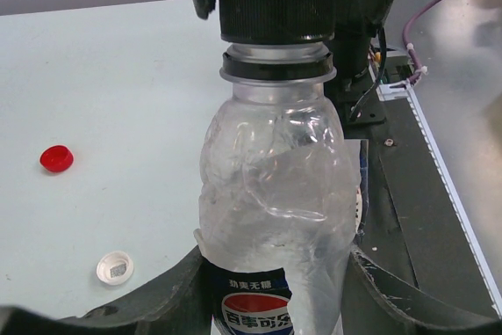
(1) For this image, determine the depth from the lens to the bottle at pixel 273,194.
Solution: I'd say 94 mm.
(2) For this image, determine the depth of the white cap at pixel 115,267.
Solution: I'd say 322 mm.
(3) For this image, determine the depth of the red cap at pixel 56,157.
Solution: I'd say 385 mm.
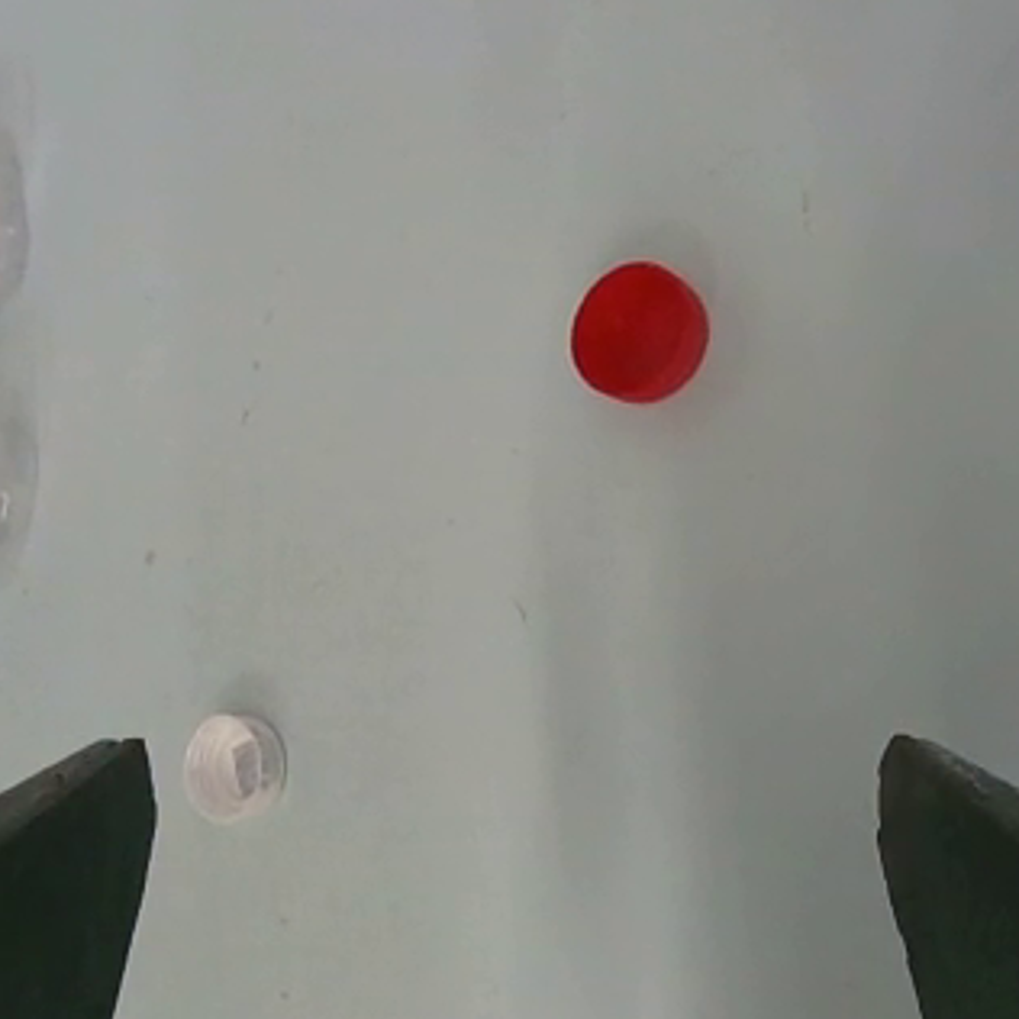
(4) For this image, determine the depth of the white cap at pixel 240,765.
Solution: I'd say 369 mm.
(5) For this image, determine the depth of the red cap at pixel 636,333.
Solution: I'd say 296 mm.
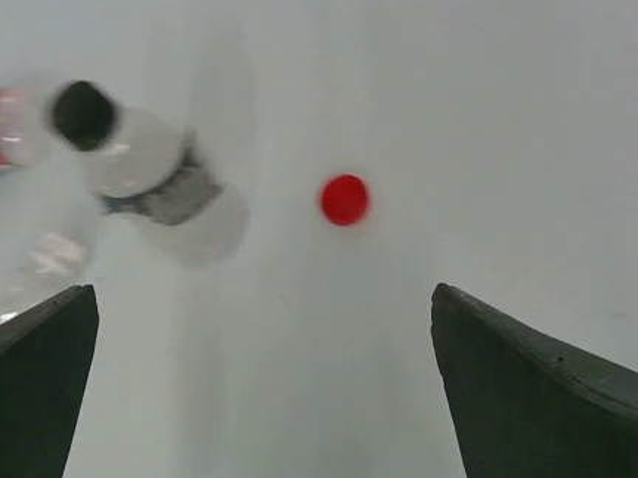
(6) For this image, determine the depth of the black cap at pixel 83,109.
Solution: I'd say 262 mm.
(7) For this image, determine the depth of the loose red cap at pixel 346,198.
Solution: I'd say 361 mm.
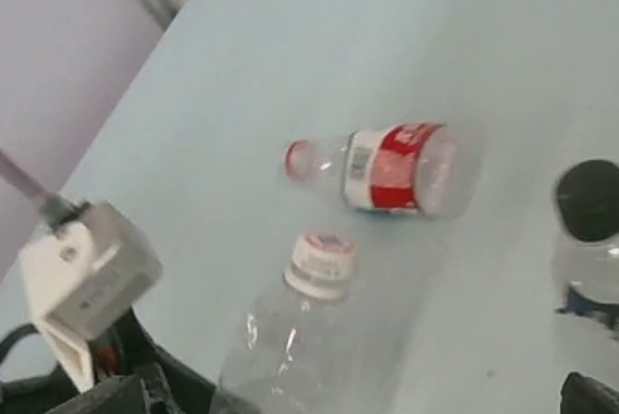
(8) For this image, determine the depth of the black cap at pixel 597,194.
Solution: I'd say 279 mm.
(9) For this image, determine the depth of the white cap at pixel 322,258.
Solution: I'd say 326 mm.
